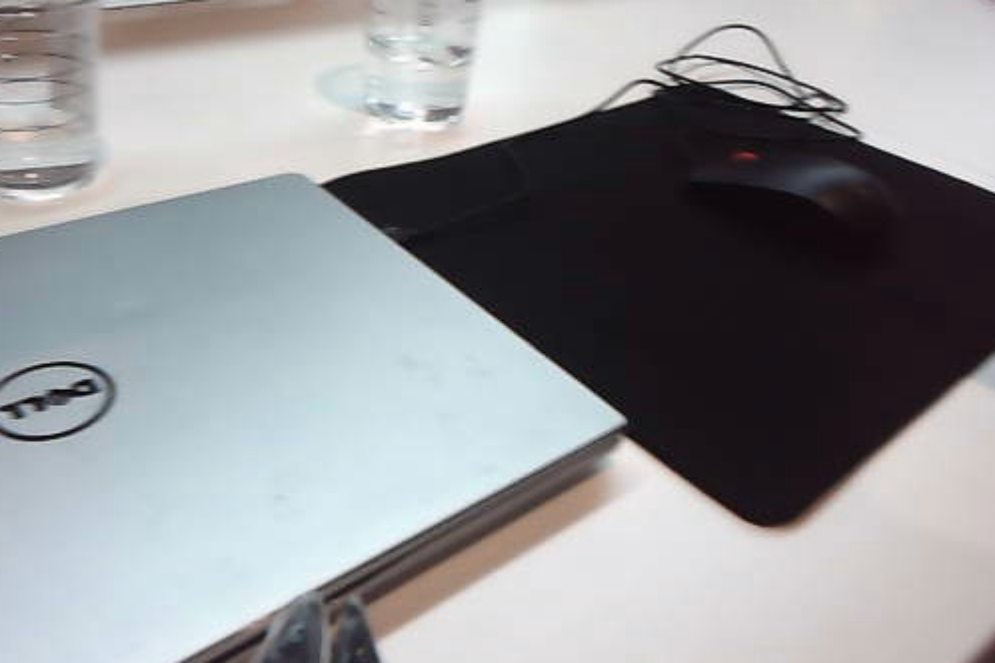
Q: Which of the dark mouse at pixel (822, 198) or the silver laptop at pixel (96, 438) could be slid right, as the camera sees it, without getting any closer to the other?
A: the dark mouse
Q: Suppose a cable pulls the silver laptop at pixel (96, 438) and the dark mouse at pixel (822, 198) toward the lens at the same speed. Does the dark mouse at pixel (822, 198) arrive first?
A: no
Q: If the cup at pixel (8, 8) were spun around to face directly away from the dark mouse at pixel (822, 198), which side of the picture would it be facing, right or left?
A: left
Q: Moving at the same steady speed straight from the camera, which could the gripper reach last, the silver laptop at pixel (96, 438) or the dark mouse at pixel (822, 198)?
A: the dark mouse
